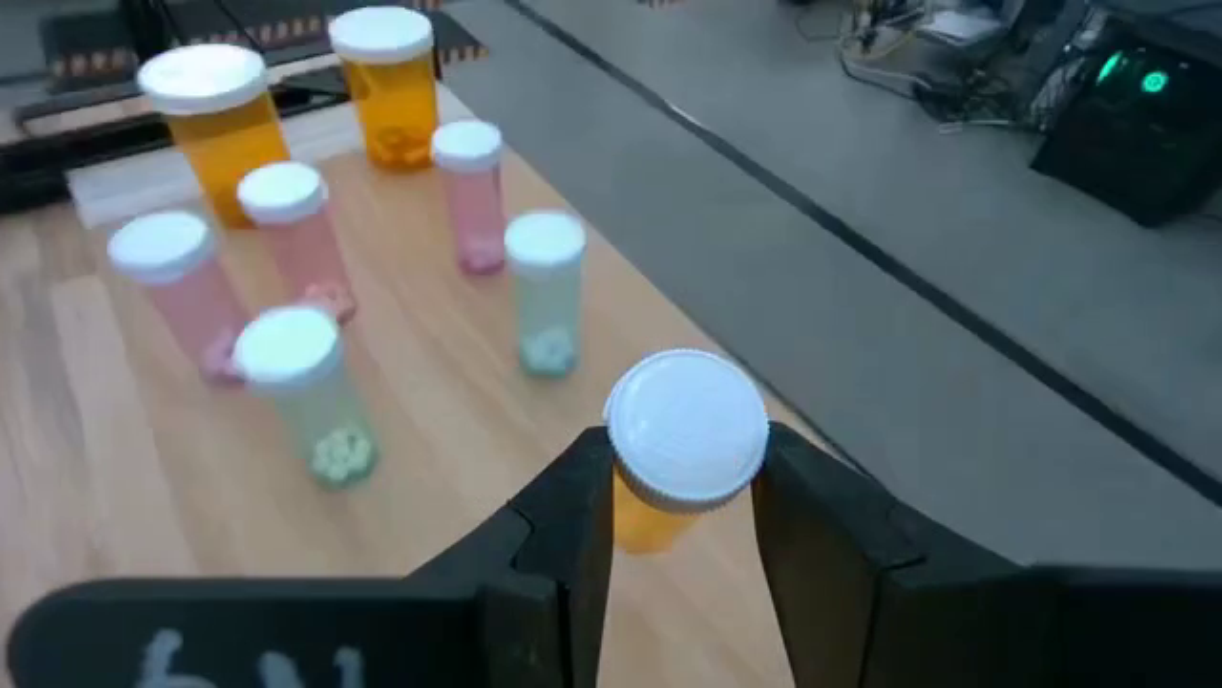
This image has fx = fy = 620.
The real-world width of the white cap is close to 26 mm.
The white cap is at a depth of 98 mm.
Measured point to point, the green bottles at column 545, row 287 and the white cap at column 690, row 425 are 117 mm apart.
